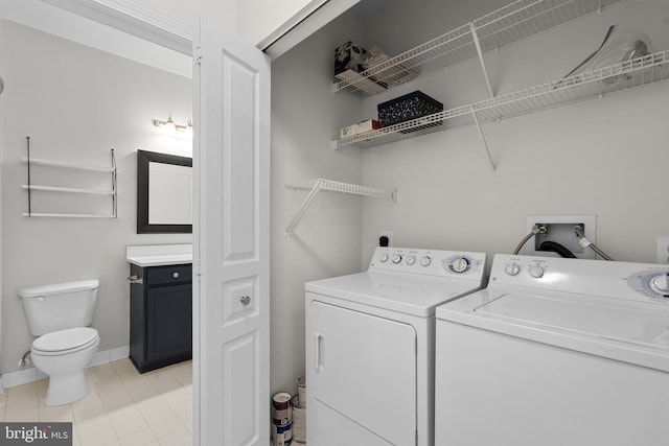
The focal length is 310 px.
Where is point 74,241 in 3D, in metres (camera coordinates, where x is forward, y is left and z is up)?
(2.74, 2.32, -0.17)

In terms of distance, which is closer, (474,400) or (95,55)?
(474,400)

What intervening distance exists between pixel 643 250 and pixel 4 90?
4.28 metres

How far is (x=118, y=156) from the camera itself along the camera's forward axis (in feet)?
9.73

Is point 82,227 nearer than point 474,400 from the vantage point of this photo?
No

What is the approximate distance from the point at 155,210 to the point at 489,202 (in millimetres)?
3088

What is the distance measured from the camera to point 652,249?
1.29 metres

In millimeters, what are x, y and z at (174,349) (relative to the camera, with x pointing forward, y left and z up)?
(2820, 1477, -1165)

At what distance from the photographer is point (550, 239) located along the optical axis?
5.06 feet

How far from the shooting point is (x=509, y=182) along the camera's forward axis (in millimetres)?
1668

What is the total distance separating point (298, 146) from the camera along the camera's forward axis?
1932mm

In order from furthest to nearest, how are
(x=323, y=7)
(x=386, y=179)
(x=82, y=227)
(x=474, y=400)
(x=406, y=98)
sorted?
(x=82, y=227) → (x=386, y=179) → (x=406, y=98) → (x=323, y=7) → (x=474, y=400)

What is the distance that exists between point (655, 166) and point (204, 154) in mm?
1881

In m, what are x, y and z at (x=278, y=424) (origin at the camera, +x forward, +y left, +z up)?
(1.69, 0.31, -1.12)

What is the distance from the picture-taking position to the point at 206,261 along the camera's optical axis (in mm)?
1272

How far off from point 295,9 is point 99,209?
2689 millimetres

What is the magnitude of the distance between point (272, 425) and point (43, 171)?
2.79 m

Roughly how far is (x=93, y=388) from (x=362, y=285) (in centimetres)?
249

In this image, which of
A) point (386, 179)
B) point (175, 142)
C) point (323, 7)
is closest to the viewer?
point (323, 7)

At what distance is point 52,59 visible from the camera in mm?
2652

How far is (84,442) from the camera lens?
187 cm

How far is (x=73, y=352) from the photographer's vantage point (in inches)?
88.0
